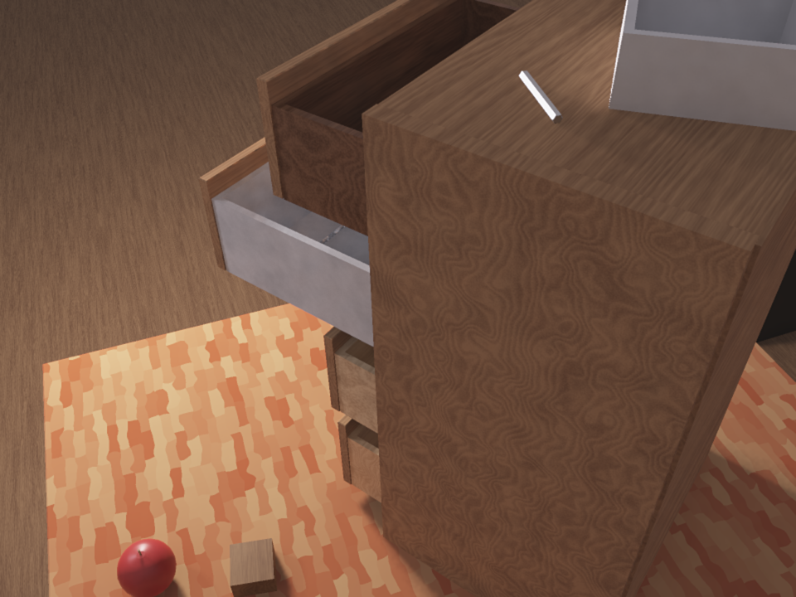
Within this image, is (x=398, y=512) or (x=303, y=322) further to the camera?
(x=303, y=322)

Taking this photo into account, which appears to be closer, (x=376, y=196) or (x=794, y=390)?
(x=376, y=196)

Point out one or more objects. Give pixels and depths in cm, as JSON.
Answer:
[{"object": "block", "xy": [252, 568], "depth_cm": 90.9}]

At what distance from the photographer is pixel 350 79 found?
73.9 cm

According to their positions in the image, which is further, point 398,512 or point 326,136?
point 398,512

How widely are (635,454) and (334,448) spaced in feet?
1.800

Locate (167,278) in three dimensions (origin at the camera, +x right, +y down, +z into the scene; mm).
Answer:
(-784, -69, 2632)

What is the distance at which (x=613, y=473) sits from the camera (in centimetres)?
63.2

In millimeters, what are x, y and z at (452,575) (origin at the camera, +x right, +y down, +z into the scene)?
(64, 329, 916)

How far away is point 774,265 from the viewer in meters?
0.632

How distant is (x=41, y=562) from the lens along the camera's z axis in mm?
1860

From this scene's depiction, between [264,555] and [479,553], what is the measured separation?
262 mm

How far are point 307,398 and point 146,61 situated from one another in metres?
3.238

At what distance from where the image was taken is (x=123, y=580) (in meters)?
0.882

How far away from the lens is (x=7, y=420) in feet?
7.163

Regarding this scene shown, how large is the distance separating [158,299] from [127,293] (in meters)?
0.116

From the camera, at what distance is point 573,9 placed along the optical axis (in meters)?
0.711

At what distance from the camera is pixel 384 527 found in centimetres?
95.3
